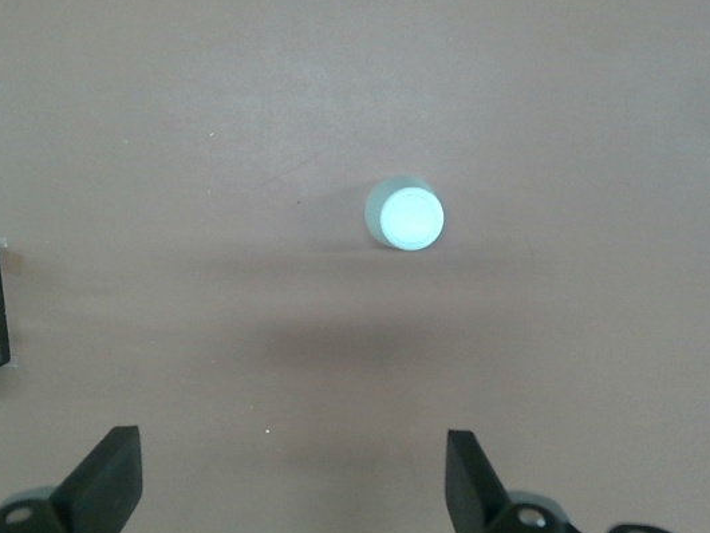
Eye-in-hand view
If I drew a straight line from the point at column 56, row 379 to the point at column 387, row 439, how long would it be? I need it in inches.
Roughly 14.7 inches.

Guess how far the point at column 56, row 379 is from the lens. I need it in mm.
Roughly 558 millimetres.

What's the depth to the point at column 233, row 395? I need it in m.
Roughly 0.569 metres.

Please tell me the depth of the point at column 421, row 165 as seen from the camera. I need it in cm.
Roughly 53.2 centimetres.

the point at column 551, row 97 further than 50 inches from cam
No.

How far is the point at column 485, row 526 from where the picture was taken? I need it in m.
Roughly 0.116 metres.

